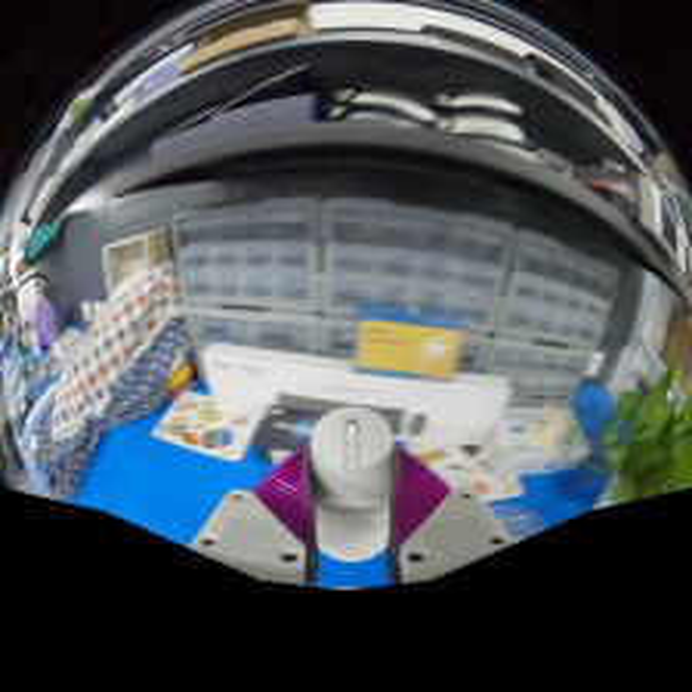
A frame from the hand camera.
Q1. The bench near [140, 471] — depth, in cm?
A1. around 33.0 centimeters

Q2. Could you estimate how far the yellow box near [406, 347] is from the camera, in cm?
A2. around 36.7 centimeters

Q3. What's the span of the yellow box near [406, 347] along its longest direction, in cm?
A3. around 14.3 centimeters

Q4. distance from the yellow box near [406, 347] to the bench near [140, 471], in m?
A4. around 0.504 meters

